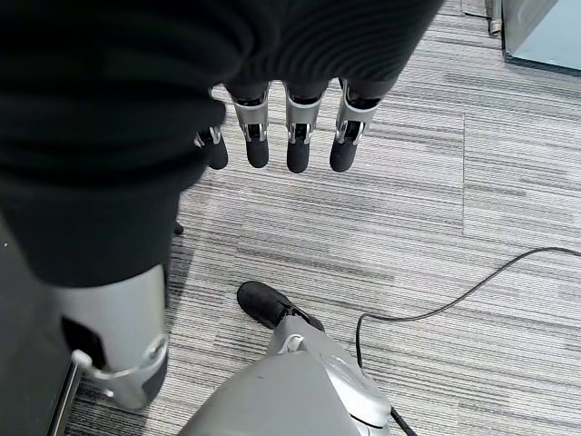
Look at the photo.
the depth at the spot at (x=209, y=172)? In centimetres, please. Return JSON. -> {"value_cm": 68.4}
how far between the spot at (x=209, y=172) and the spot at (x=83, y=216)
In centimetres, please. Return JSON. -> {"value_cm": 65.7}
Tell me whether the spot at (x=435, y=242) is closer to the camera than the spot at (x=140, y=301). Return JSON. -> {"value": false}
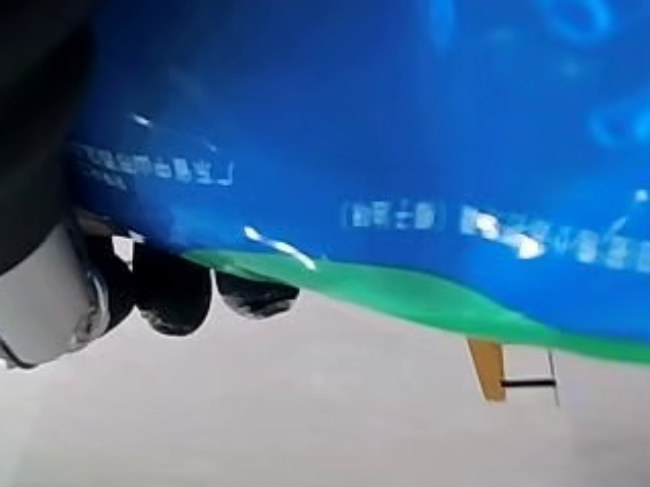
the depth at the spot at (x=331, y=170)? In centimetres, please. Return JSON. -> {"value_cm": 7.8}
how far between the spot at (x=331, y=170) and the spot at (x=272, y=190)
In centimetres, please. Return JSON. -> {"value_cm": 0.8}
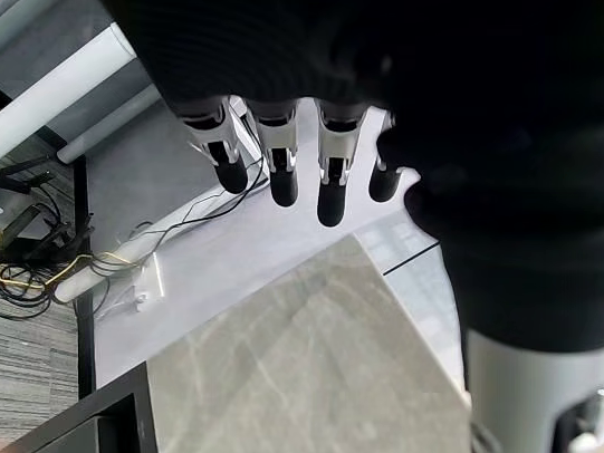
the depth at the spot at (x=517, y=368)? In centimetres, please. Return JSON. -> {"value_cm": 6.3}
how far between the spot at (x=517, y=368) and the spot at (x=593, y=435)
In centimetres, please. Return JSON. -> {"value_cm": 2.8}
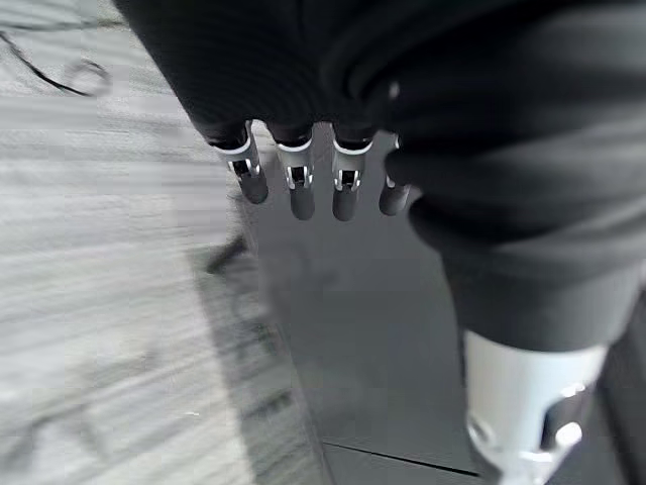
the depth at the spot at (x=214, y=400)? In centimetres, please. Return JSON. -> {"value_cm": 61.3}
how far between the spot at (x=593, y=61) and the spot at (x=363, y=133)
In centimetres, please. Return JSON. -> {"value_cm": 9.2}
